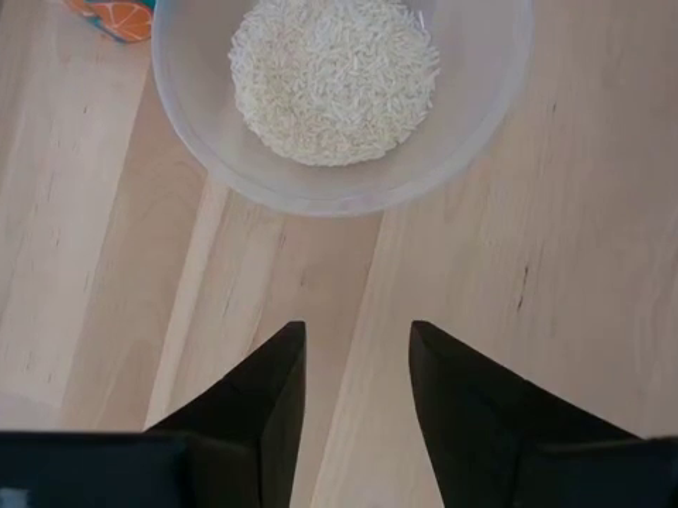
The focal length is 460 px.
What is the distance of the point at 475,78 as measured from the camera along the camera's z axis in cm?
21.0

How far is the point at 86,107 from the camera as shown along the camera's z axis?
0.242m

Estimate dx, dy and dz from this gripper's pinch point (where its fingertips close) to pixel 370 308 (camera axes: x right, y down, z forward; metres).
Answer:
(0.011, 0.007, 0.120)

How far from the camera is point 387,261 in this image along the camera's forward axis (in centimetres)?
23.0

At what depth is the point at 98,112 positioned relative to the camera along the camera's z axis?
24.2 centimetres

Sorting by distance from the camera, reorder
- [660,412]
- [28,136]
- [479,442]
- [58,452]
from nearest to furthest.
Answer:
[58,452] → [479,442] → [660,412] → [28,136]

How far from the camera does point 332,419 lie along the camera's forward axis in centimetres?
22.8

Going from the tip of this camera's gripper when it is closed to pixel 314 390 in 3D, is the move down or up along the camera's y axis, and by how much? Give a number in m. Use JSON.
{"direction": "down", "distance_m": 0.048}

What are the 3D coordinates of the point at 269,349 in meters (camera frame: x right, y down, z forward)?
(-0.014, 0.018, 0.087)

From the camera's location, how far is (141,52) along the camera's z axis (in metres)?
0.243

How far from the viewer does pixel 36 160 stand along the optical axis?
24.2 centimetres

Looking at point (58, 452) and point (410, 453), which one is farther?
point (410, 453)

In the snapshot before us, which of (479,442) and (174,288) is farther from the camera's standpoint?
(174,288)

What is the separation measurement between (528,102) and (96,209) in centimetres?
23.0

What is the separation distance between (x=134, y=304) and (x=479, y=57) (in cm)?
20.7

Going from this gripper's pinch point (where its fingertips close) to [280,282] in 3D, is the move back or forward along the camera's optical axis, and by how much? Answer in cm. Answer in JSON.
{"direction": "forward", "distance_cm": 12.3}

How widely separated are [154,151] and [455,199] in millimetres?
159

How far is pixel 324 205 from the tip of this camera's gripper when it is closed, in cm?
9.1

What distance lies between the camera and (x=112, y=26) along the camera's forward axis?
22.6 centimetres

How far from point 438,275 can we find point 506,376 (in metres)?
0.152

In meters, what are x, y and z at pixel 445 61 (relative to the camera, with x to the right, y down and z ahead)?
(0.050, -0.092, 0.222)

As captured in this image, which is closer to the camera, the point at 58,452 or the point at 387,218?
the point at 58,452

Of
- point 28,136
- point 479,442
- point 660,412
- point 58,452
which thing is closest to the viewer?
point 58,452

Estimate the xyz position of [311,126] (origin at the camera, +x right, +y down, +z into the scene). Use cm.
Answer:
(-1.4, -6.2, 22.3)

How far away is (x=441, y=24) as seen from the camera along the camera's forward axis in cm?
22.0

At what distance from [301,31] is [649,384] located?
238 millimetres

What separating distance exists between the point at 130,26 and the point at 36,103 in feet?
0.235
